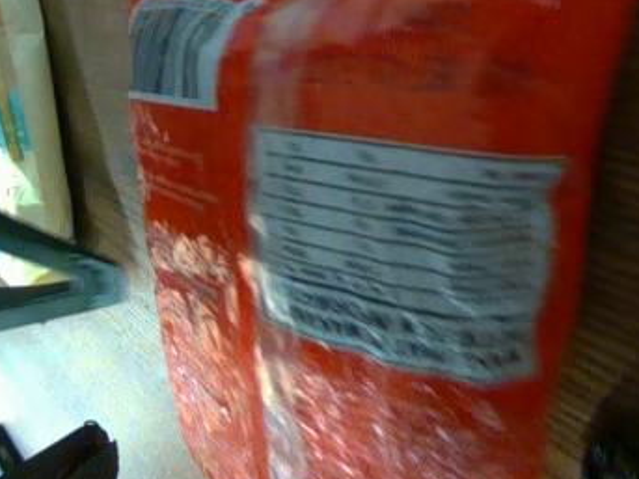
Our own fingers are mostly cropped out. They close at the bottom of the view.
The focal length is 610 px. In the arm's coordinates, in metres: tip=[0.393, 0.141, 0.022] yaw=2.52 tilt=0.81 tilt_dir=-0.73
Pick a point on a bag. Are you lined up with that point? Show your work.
Bag: pixel (375, 69)
Where the gripper would land if lowered straight down: (359, 452)
Error right in the image: about 0.000 m
Error up in the image: about 0.059 m
Image right, in the arm's axes = (cos(yaw), sin(yaw)) = (cos(2.52), sin(2.52)) = (-0.813, 0.582)
Image up, in the arm's axes = (-sin(yaw), cos(yaw)) = (-0.582, -0.813)
Move = error right * image right + error up * image up = 0.000 * (-0.813, 0.582) + 0.059 * (-0.582, -0.813) = (-0.034, -0.048) m
New position = tip + move = (0.393, 0.141) + (-0.034, -0.048) = (0.359, 0.093) m
Length of the move = sqrt((-0.034)^2 + (-0.048)^2) = 0.059 m
Lined up (within 0.02 m)? 0.059 >= 0.02, so no
